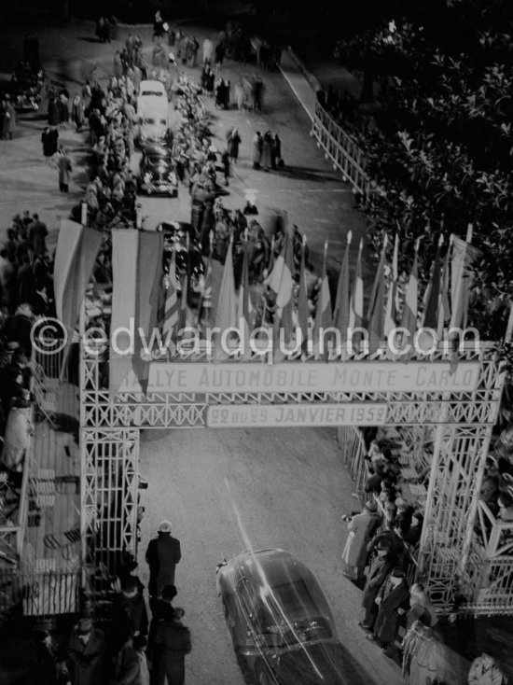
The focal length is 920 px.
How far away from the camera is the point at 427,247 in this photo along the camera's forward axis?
23234mm

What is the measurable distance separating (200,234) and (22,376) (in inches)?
378

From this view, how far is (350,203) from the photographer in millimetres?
32156

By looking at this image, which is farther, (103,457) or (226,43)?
(226,43)

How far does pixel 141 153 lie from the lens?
33.0 meters

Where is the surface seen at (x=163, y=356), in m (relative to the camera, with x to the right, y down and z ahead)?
(-1.33, 0.21, 13.20)

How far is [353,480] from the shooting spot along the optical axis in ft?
61.7

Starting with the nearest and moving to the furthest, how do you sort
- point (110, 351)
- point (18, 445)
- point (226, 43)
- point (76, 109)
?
1. point (110, 351)
2. point (18, 445)
3. point (76, 109)
4. point (226, 43)

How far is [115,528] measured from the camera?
565 inches

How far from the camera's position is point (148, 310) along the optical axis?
12945mm

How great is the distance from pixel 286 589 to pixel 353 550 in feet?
7.42

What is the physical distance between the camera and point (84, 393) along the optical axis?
13203 mm

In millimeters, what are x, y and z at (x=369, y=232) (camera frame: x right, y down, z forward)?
(3498, -3382, 28359)

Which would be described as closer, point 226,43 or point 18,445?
point 18,445

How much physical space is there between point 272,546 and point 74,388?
626 centimetres

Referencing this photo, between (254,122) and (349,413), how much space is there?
26767 mm

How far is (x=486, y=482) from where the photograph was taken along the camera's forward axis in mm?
15961

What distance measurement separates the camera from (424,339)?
45.2 ft

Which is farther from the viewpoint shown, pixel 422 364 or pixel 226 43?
pixel 226 43

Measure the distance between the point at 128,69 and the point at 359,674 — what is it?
32154mm

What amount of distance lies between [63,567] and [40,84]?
91.5ft

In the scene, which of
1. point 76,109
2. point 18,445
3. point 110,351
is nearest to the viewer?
point 110,351

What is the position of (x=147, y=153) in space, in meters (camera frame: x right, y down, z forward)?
(-3.66, -6.36, 30.94)
